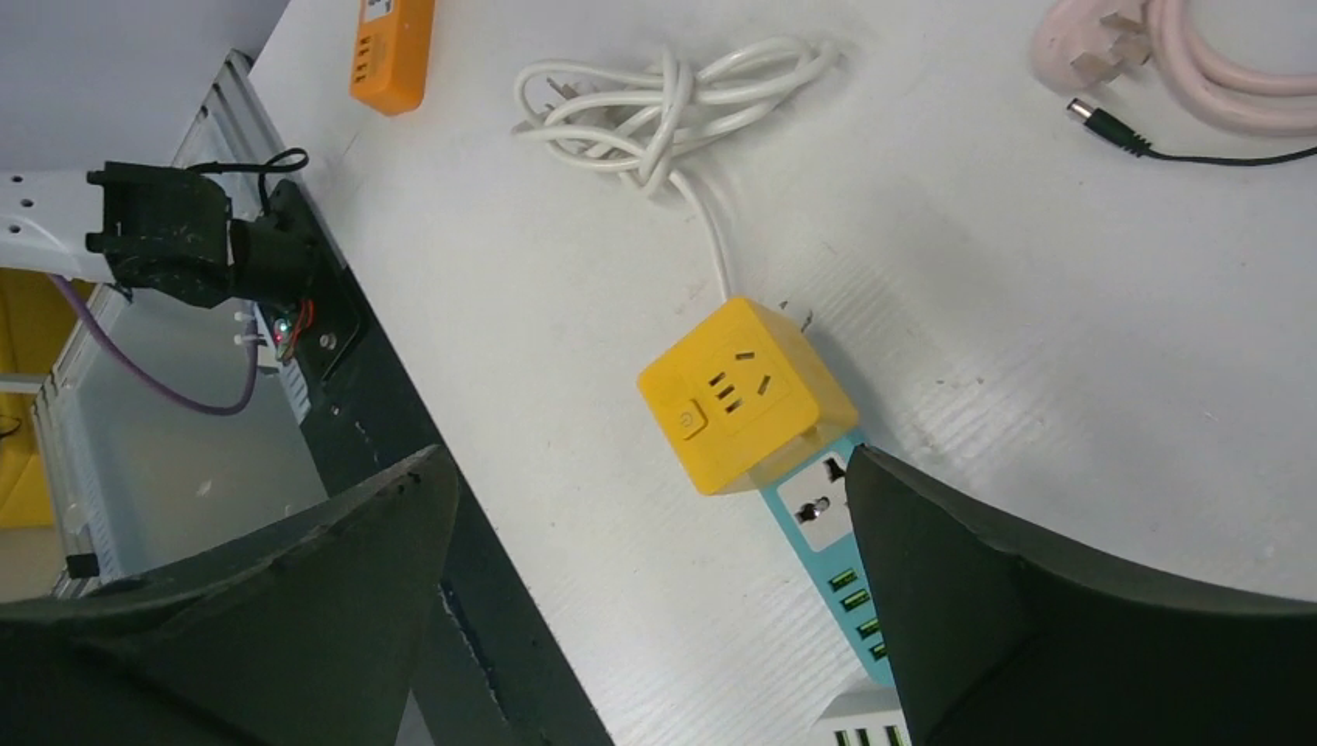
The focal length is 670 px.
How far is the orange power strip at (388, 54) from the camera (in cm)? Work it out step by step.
Real span ≈ 5.6 cm
Edge pixels: (354, 51), (428, 59)
Span in the image = sqrt((428 - 354)^2 + (59 - 51)^2) = 74 px
Depth = focal length * real span / span in the image = 670 * 5.6 / 74 = 50.7 cm
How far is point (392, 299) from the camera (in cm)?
51.0
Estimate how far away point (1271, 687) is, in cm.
5.0
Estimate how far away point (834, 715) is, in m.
0.287
